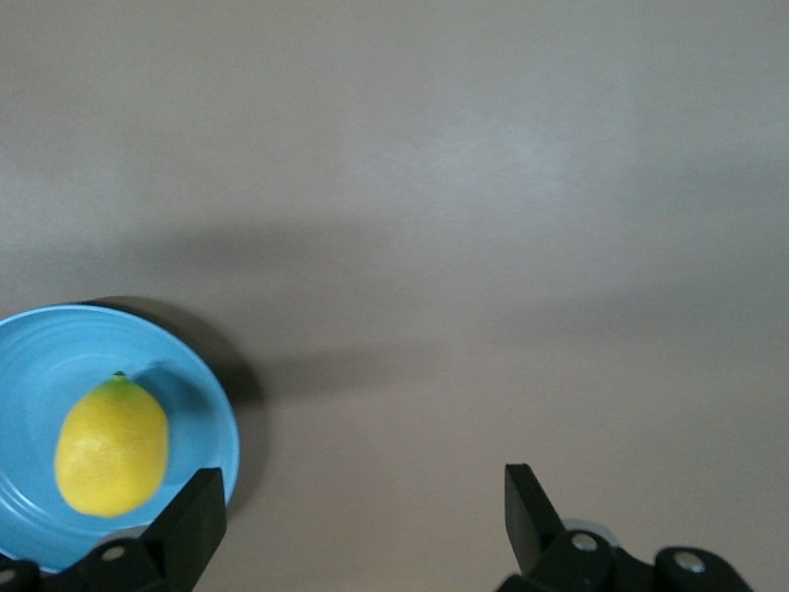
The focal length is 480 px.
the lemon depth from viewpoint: 11.2 inches
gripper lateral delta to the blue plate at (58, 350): Left 8.6 inches
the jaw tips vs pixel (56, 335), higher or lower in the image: Lower
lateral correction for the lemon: Left 6.3 inches
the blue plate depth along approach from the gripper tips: 6.4 inches
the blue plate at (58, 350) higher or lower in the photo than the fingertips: Higher
